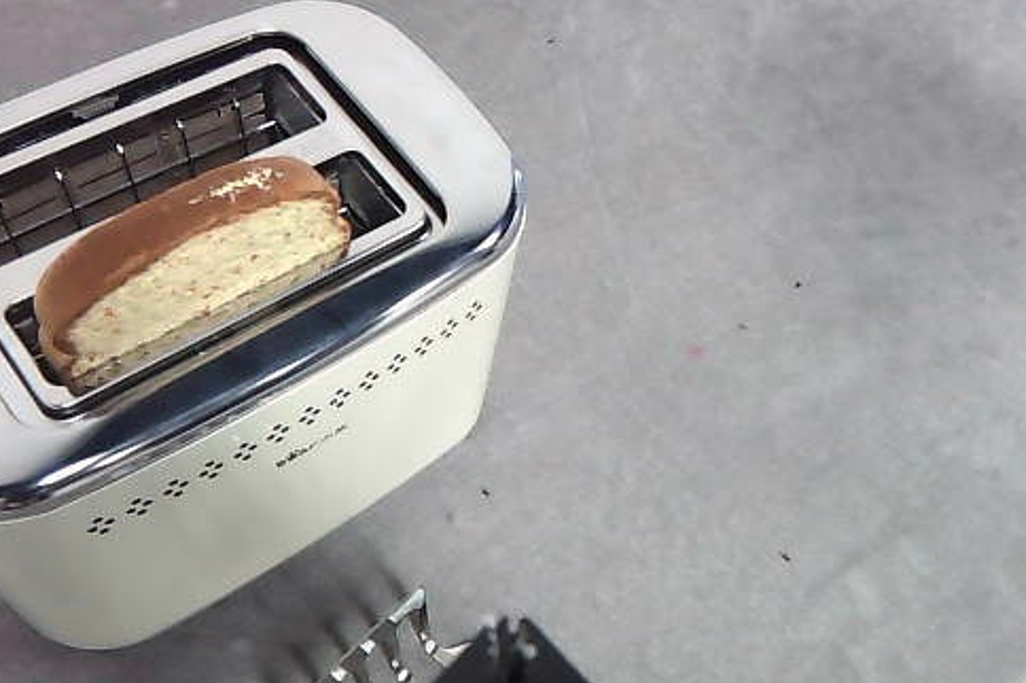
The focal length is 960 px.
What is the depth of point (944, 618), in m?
0.518
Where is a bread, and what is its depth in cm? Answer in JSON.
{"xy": [236, 234], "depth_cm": 29.3}
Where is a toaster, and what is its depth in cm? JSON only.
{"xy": [115, 508], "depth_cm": 32.8}
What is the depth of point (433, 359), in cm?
39.8
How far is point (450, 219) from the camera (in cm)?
36.7
